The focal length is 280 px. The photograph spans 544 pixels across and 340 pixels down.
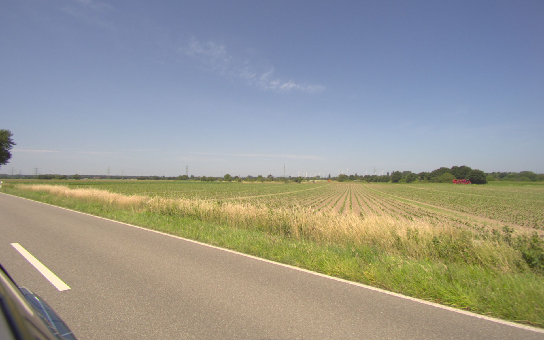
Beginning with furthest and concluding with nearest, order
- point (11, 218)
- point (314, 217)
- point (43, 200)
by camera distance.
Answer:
point (43, 200) → point (314, 217) → point (11, 218)

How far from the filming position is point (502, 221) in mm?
16803

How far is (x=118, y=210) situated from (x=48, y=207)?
16.1 feet

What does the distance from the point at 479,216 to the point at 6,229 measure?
2527cm

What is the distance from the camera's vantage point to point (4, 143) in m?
59.0

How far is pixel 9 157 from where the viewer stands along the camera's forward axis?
62.2 metres

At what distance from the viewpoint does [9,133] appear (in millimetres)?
62985

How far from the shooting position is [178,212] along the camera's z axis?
11128mm

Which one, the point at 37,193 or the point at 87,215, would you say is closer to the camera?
the point at 87,215

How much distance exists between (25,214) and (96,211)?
2.48 meters

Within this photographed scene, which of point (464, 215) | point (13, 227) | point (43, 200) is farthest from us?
point (464, 215)

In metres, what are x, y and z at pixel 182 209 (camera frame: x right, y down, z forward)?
(-3.24, 1.49, 10.77)

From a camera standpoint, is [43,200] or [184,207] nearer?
[184,207]

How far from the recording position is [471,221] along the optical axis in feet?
54.0

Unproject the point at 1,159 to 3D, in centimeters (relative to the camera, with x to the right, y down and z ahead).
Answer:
(-5481, -182, 5816)

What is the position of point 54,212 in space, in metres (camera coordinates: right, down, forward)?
(-9.35, 1.84, 12.38)

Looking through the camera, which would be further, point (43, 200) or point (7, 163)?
point (7, 163)

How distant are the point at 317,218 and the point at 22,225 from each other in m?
11.7

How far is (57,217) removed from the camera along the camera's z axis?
1067cm

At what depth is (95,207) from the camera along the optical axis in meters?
13.5

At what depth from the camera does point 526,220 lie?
57.8 feet

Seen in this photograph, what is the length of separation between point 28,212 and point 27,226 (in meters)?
5.26

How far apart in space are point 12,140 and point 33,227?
73.4 metres
